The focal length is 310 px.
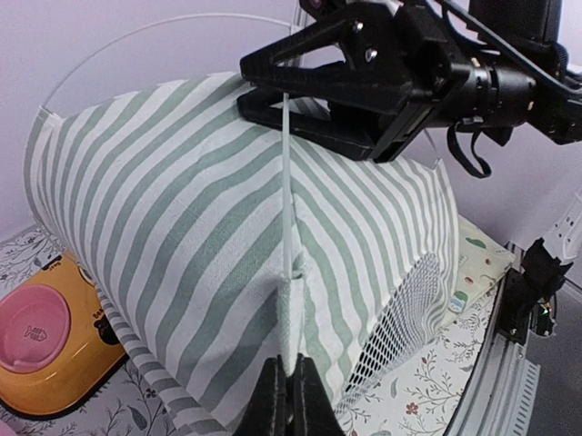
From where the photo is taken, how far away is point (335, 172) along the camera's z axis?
0.520ft

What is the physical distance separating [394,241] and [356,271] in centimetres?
3.7

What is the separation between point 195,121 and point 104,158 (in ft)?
0.192

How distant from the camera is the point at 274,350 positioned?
100mm

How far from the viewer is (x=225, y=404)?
4.25 inches

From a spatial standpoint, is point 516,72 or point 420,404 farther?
point 420,404

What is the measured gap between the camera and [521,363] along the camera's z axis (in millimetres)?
371

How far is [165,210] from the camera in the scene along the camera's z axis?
0.435 feet

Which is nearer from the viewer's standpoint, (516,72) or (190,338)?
(190,338)

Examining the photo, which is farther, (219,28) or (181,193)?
(219,28)

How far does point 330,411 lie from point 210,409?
7.5 centimetres

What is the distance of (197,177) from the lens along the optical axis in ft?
0.453

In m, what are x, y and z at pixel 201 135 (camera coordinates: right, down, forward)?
(-0.046, -0.041, 0.155)

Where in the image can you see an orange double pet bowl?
(45,337)

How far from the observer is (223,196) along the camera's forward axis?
5.14 inches

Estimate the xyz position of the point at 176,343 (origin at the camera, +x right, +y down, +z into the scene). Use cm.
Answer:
(-4.9, 5.7, 12.2)

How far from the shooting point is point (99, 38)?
16.45 inches

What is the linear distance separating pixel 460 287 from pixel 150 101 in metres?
0.559

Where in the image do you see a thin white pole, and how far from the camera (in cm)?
[287,182], 13.2 cm
